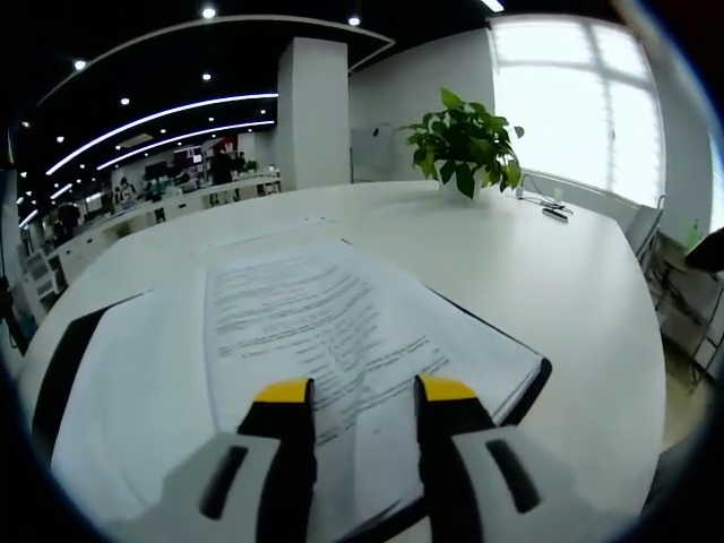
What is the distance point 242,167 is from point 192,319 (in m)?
5.52

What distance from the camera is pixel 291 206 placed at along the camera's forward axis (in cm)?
63.8

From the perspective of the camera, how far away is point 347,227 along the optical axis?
413 millimetres

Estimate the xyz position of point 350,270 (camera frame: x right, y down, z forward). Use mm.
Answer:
(-15, -1, 239)

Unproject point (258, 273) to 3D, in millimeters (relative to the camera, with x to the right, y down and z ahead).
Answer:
(-115, 2, 239)

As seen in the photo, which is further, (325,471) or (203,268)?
(203,268)

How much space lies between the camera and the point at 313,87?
2.11 m

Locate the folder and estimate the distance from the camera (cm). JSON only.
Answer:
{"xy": [339, 317], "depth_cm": 17.1}

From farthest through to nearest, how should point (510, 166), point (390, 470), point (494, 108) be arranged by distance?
1. point (494, 108)
2. point (510, 166)
3. point (390, 470)

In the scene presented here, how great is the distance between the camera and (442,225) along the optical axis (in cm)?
42.5

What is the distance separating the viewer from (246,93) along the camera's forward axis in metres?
3.35

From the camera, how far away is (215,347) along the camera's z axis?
5.44 inches

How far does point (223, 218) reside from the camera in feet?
1.86

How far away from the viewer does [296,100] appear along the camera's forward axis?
6.843ft

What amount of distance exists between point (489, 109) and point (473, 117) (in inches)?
73.22

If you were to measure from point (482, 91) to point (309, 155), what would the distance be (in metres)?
2.06

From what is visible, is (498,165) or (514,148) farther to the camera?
(514,148)

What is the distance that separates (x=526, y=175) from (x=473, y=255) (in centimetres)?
207.7
